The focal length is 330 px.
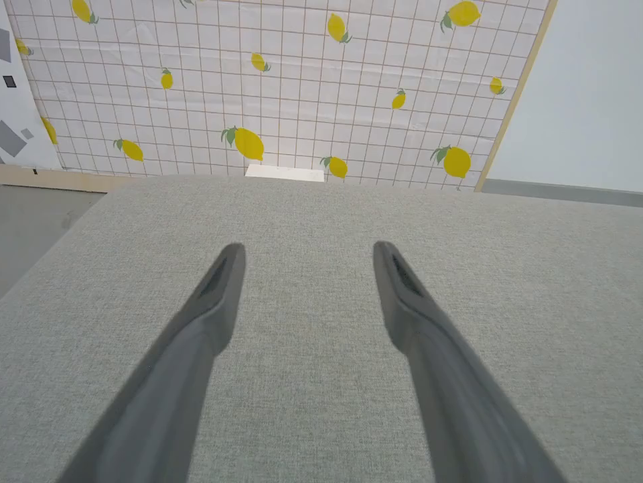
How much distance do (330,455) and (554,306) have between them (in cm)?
21.0

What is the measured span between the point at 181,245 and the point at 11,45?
2.710 feet

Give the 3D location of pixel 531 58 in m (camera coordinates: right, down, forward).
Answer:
(0.462, -0.404, 0.731)

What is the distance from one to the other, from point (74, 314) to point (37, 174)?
3.055 ft

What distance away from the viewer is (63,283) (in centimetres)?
24.7

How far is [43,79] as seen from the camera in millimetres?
709

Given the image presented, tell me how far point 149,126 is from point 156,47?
190mm

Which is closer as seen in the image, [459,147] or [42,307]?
[42,307]

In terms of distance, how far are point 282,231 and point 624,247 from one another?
35.9cm

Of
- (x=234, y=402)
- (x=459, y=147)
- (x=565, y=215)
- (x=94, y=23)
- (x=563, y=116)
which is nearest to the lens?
(x=234, y=402)

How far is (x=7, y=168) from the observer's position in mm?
840

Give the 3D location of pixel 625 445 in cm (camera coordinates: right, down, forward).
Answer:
(16.7, 11.2, 18.6)

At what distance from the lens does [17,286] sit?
0.248 metres

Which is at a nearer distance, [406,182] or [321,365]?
[321,365]

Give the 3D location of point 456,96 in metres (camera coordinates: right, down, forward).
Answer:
(0.313, -0.339, 0.774)

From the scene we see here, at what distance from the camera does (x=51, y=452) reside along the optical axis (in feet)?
0.508

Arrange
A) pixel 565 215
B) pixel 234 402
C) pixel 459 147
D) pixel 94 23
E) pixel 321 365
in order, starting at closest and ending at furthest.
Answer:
1. pixel 234 402
2. pixel 321 365
3. pixel 565 215
4. pixel 94 23
5. pixel 459 147

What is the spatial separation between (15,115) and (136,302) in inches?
35.89

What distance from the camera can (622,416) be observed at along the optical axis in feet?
0.654

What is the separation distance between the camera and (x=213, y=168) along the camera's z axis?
86.9 cm

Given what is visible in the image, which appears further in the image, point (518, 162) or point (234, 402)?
point (518, 162)

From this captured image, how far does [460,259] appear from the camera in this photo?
0.304 meters

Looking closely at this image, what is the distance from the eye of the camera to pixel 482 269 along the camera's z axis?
29.6cm
